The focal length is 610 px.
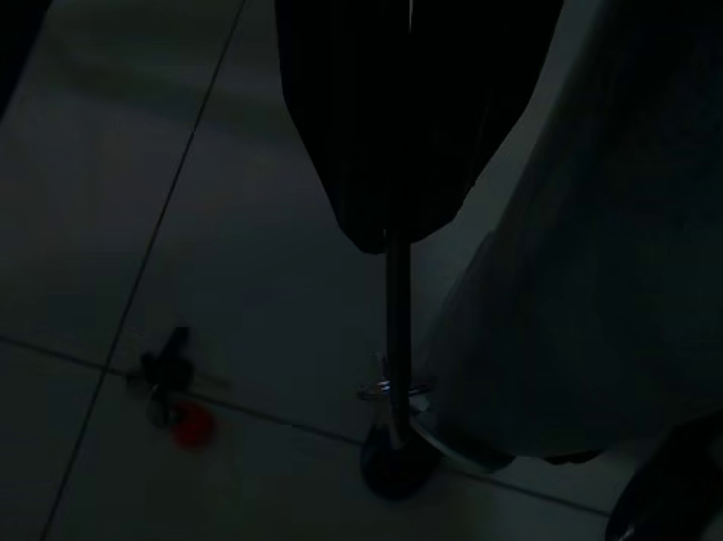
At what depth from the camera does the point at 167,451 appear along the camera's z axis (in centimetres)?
56.6

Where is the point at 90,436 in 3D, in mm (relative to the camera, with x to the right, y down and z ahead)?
(-266, 163, 573)

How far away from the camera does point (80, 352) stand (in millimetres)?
601

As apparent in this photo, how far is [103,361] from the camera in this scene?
1.958 ft

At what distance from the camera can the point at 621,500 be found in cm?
54.9

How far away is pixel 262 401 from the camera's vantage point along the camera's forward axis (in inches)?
22.81

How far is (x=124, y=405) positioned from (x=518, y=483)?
388mm

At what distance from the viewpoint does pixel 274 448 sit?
0.566 metres

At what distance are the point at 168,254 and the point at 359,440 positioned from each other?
0.278 metres

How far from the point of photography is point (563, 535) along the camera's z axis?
54.2 centimetres

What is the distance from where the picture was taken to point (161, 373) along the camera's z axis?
0.579 m

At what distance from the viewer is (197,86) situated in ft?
2.337

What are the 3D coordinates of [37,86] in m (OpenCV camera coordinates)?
(-0.397, -0.225, 0.738)

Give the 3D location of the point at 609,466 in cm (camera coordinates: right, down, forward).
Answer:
(23.4, 18.6, 56.4)

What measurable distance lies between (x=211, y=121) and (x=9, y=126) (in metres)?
0.254

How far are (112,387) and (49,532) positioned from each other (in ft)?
0.485

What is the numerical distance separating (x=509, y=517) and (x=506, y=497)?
0.058 feet

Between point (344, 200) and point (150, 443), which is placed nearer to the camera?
point (344, 200)

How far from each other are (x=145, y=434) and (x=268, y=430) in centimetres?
12.0

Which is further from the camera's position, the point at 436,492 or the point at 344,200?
the point at 436,492
